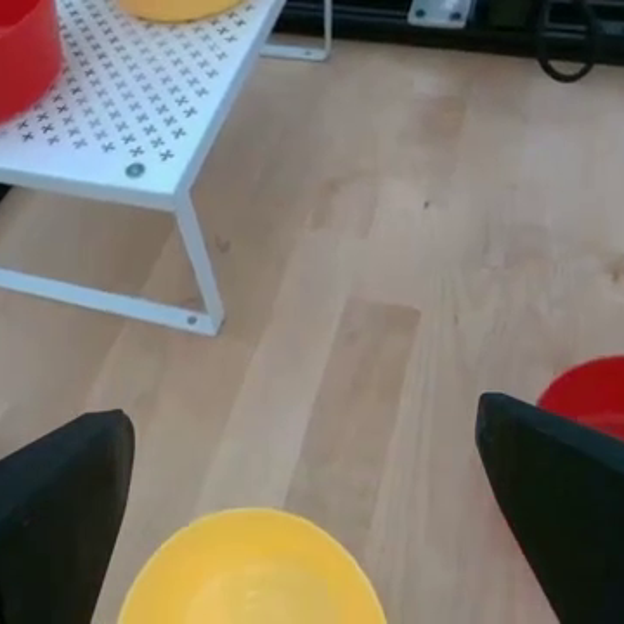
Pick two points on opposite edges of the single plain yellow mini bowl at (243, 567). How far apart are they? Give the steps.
Real size ≈ 9.6 cm
Opposite edges: (144, 565), (357, 565)
Size in the image = 357 - 144 = 213 px
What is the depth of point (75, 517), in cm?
8.0
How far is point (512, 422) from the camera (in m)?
0.09
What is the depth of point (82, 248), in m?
0.42
